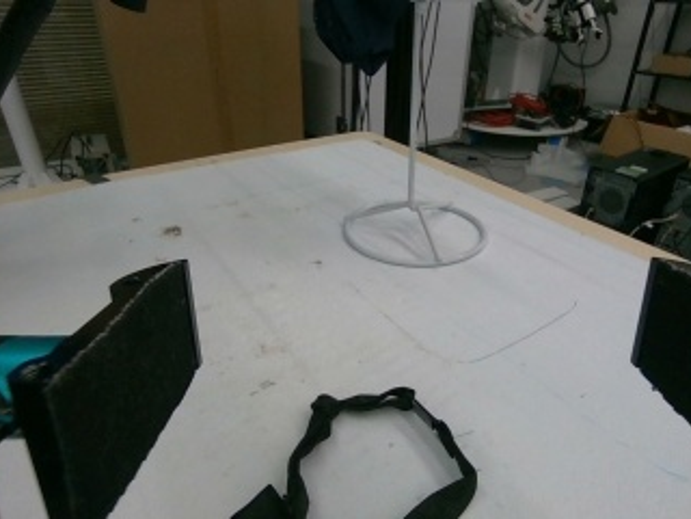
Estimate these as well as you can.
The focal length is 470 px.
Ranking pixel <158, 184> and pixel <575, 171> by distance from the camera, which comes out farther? pixel <575, 171>
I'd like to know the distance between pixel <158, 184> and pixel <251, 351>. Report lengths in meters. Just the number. 0.34
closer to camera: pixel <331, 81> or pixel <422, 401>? pixel <422, 401>
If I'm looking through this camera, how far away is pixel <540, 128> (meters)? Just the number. 2.80
